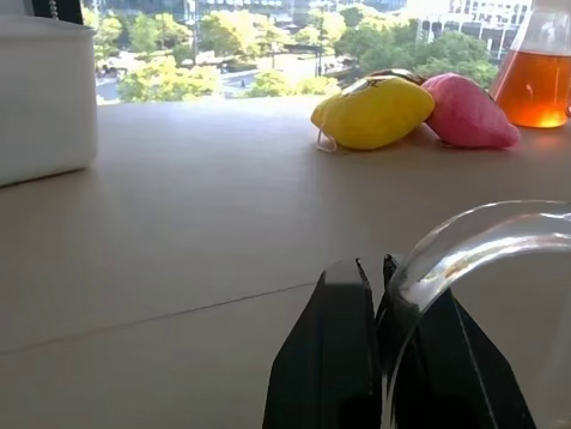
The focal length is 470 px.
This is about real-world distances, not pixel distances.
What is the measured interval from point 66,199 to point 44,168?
0.026m

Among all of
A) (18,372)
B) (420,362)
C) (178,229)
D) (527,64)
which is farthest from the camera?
(527,64)

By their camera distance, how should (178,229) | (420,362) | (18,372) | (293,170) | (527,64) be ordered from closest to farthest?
1. (420,362)
2. (18,372)
3. (178,229)
4. (293,170)
5. (527,64)

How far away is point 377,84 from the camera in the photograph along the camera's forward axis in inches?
17.04

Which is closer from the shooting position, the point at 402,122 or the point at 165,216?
the point at 165,216

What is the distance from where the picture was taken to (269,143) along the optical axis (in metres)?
0.469

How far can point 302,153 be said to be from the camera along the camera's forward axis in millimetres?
444

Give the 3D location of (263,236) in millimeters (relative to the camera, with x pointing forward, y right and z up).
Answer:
(292, -13, -14)

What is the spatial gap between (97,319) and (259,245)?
0.329 feet

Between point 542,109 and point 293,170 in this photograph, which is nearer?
point 293,170

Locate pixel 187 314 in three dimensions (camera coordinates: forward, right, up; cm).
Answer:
(22.0, -4.5, -4.7)

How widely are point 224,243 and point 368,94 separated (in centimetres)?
22.5

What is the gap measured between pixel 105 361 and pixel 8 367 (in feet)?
0.117

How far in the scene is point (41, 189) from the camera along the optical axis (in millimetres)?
352

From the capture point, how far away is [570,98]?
0.539 m

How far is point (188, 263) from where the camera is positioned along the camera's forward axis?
263 mm

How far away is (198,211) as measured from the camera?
32.4 centimetres

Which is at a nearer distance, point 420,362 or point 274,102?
point 420,362

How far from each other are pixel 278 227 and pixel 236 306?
8.8cm

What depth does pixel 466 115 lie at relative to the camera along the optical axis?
447 millimetres

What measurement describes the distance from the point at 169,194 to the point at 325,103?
0.186m

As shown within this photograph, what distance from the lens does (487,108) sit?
0.449 meters

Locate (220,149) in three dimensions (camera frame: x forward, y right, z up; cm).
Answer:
(44.8, -5.9, 6.0)
